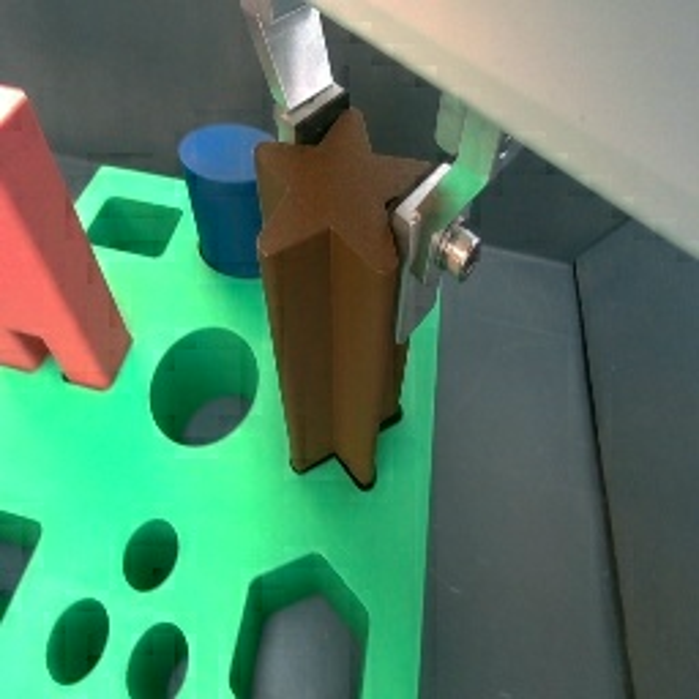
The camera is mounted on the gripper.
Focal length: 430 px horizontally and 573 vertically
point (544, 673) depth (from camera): 201mm
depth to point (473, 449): 254mm
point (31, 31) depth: 327mm
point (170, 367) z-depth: 223mm
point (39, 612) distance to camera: 161mm
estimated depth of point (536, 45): 63mm
